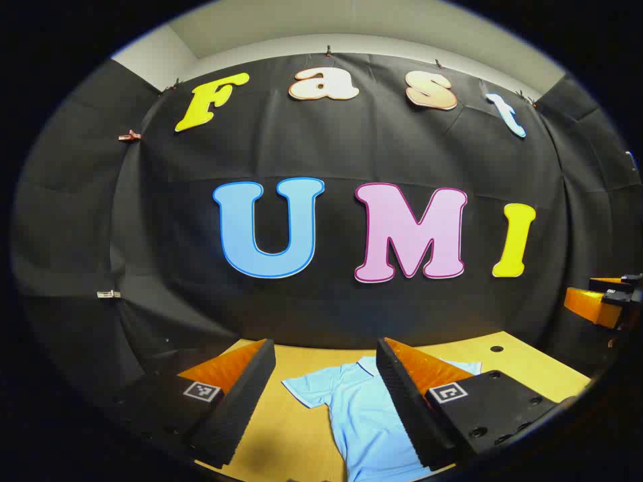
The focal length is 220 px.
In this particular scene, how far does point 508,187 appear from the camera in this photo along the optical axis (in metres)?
0.525

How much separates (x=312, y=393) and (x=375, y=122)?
0.907 meters

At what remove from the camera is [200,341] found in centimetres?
64.5

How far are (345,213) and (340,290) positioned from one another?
0.807 feet

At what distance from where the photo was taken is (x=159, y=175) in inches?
24.00

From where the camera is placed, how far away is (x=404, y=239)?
57.6 centimetres

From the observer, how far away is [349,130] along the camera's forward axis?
583 millimetres

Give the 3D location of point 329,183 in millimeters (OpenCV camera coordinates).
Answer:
(22, -182, 588)

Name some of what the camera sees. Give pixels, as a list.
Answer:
- pale blue short-sleeved collared shirt (362, 415)
- light wooden table (523, 365)

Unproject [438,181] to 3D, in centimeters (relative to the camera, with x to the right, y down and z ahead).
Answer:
(35.4, -21.2, 57.2)

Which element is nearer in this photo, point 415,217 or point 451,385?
point 451,385

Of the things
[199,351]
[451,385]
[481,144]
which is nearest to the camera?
[451,385]

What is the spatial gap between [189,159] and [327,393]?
0.922m

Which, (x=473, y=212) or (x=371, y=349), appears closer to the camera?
(x=473, y=212)

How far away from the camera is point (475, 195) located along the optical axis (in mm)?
553

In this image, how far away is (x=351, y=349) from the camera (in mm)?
679

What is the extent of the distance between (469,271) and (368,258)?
35.4 centimetres

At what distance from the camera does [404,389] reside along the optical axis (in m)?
0.074
